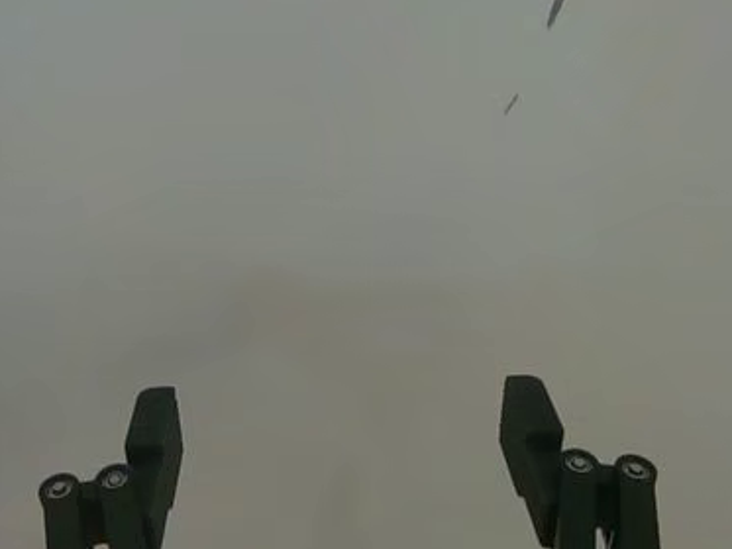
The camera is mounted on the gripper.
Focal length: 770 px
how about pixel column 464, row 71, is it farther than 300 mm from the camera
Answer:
No
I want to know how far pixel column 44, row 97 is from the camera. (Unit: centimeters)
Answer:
21.4 cm
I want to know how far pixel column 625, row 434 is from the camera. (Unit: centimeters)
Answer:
29.7 cm
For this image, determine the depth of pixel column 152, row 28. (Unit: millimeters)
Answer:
206 mm
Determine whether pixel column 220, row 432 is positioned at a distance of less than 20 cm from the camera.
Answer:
No
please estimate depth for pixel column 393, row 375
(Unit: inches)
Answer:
10.9 in
